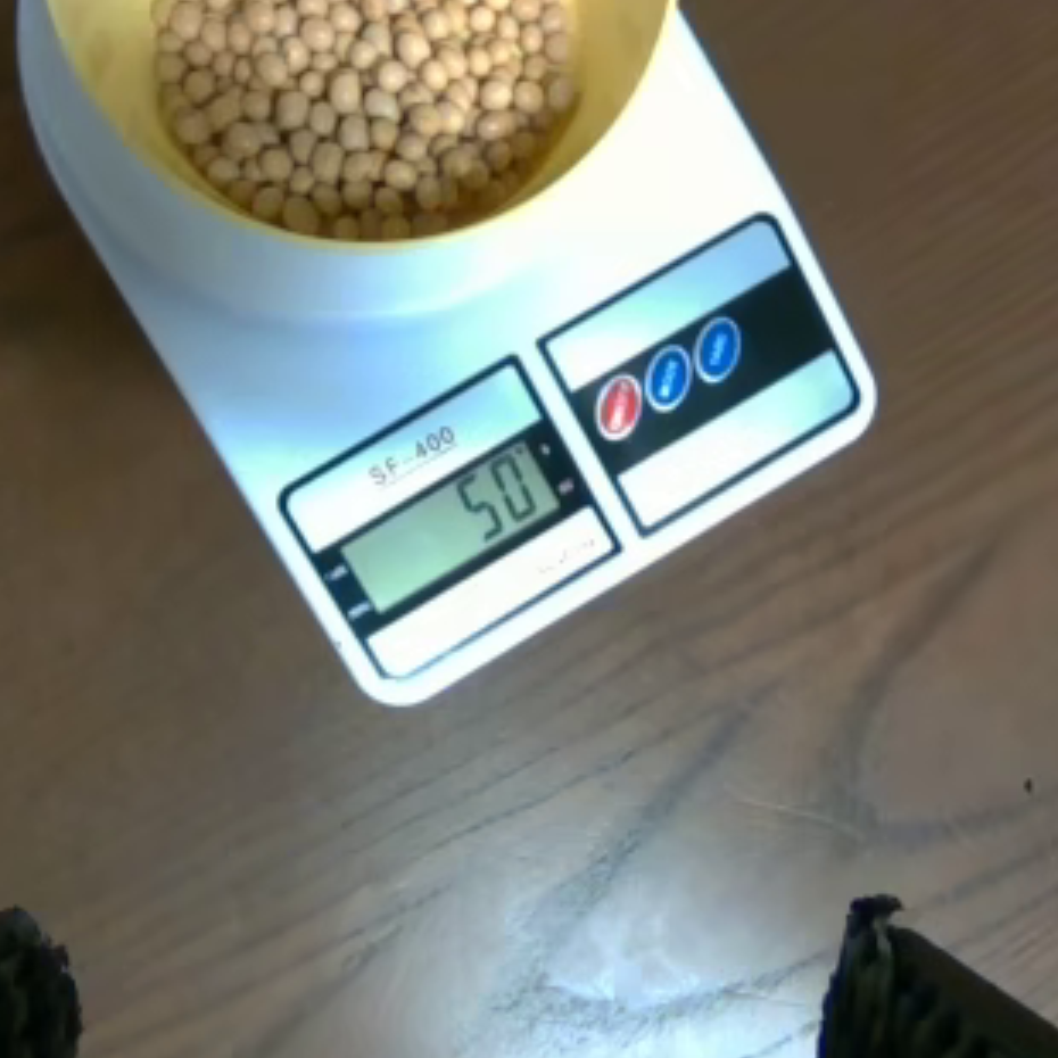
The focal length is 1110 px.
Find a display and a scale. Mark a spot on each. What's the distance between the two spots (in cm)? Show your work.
Display: at (493, 499), depth ≈ 27.2 cm
Scale: at (499, 404), depth ≈ 26.8 cm
Difference in the image plane ≈ 2.3 cm
Depth difference = 27.2 - 26.8 = 0.4 cm
Distance = √(difference in the image plane² + depth difference²) = √(2.3² + 0.4²) = 2.3 cm
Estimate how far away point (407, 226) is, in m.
0.23
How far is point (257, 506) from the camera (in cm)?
26.3
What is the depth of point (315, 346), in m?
0.26
